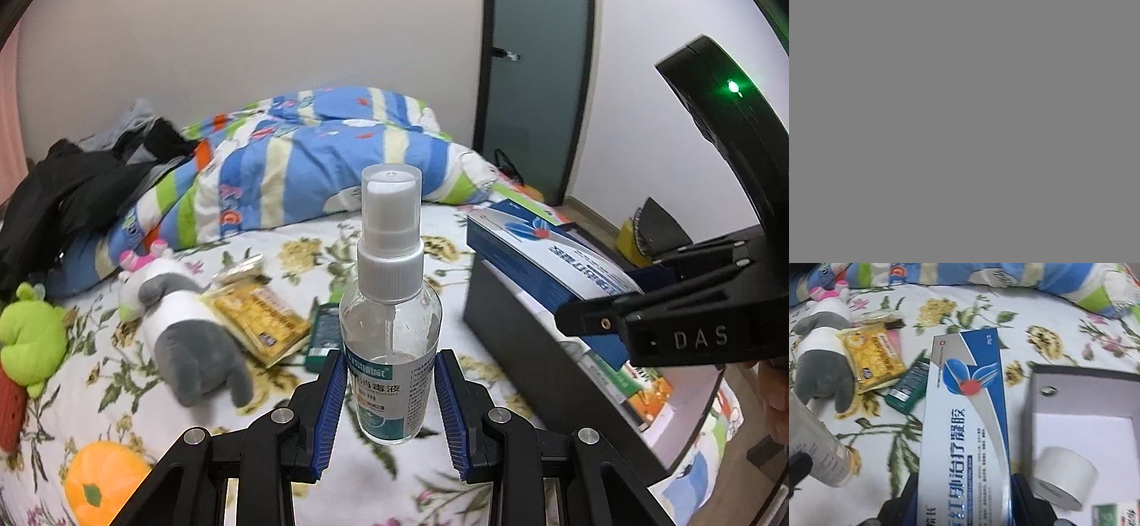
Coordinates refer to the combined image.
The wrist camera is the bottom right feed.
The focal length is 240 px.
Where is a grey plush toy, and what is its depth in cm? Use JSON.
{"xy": [822, 364], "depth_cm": 34.0}
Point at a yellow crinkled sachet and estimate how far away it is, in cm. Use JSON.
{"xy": [873, 356], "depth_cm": 38.8}
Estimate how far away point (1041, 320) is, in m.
0.47
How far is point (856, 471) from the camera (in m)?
0.33
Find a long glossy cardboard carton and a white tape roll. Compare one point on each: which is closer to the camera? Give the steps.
Long glossy cardboard carton: pixel (965, 453), depth ~ 10.8 cm
White tape roll: pixel (1064, 479), depth ~ 23.1 cm
Comparison: 10.8 < 23.1
Closer to the camera: long glossy cardboard carton
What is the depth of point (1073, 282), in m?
0.42
